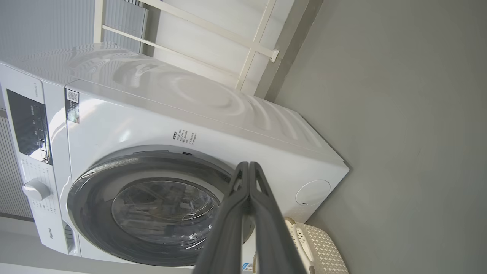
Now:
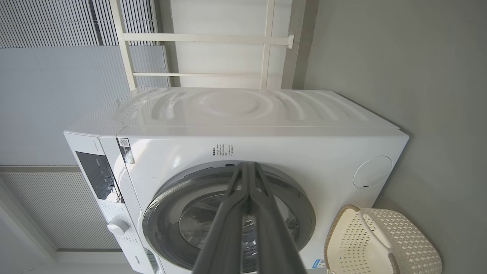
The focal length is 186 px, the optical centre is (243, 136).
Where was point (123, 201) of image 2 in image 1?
[51, 163]
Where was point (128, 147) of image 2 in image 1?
[75, 103]
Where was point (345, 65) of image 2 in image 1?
[315, 93]
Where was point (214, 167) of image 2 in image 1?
[169, 151]
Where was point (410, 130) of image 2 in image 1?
[351, 164]
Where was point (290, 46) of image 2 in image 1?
[272, 59]
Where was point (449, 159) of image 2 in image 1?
[375, 196]
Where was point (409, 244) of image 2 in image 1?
[328, 261]
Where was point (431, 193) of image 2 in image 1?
[354, 221]
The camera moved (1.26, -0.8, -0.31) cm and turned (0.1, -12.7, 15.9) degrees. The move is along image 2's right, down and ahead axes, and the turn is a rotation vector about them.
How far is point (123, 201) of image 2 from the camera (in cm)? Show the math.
Same point in image 1: (51, 163)
Lens distortion: too large to triangulate
Depth by eye ≈ 46.2 cm
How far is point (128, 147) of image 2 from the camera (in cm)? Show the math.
Same point in image 1: (75, 103)
Lens distortion: too large to triangulate
Depth by eye ≈ 37.8 cm
